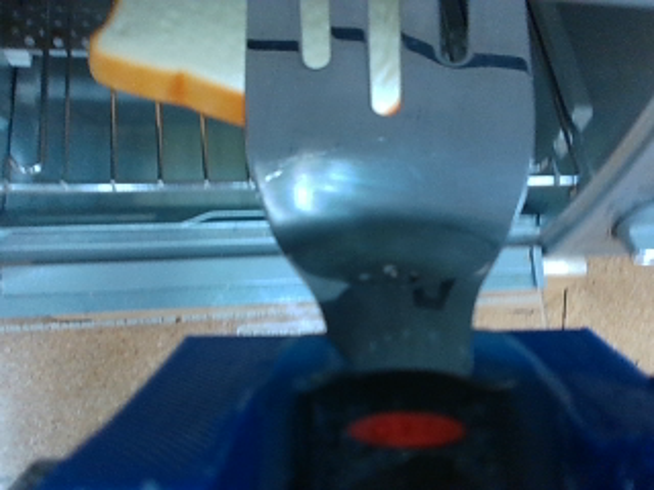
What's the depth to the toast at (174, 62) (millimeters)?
256 millimeters
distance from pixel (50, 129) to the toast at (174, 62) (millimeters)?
60 millimeters
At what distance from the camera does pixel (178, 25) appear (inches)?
10 inches
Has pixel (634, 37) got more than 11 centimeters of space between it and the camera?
yes
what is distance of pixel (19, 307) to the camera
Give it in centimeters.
28 centimeters
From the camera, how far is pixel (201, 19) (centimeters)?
27 centimeters
